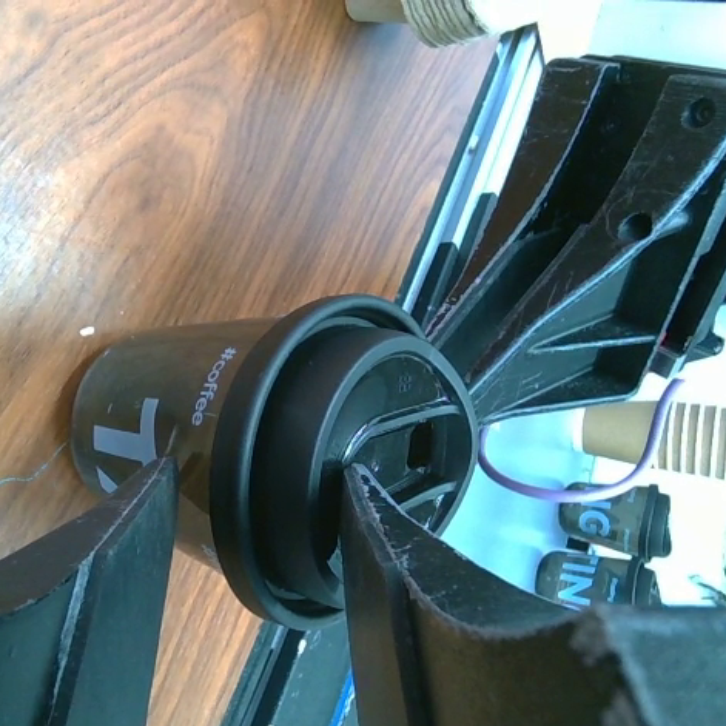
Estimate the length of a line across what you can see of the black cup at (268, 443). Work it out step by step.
True size ≈ 8.1 cm
Edge pixels: (186, 552), (379, 300)
Size in the image = √((379 − 186)² + (552 − 300)²) = 317 px
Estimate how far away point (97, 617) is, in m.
0.08
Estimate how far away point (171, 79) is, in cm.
22.1
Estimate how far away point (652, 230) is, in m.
0.17
